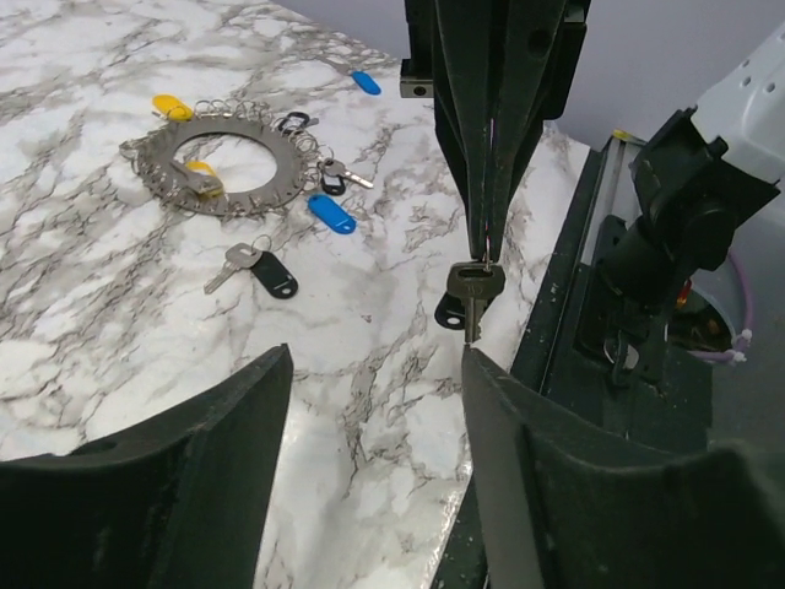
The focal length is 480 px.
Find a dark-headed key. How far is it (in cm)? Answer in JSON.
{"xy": [472, 291], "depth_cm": 20.3}
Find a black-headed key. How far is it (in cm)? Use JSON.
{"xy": [255, 269], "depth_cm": 34.7}
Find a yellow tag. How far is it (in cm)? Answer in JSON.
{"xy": [173, 107], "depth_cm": 44.7}
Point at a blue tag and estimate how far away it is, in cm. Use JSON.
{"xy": [364, 82], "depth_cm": 56.7}
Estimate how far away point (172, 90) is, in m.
0.470
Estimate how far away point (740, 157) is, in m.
0.301
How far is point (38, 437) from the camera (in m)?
0.245
